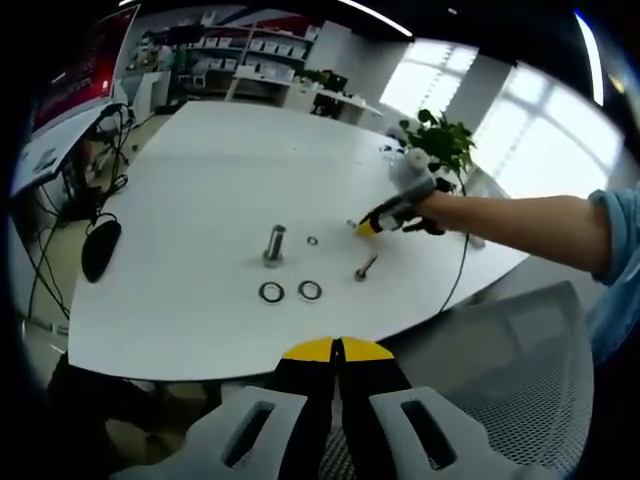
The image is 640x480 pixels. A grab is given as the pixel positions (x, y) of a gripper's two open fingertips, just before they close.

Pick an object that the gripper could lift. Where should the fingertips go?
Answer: [[352, 266], [378, 267]]

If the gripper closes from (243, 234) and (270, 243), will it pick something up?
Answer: No

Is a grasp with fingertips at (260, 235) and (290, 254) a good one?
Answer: Yes

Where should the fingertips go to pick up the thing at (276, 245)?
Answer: [[263, 238], [286, 251]]

